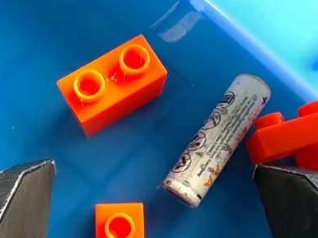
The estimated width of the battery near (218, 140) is 0.5in.
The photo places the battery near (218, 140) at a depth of 4.0in.
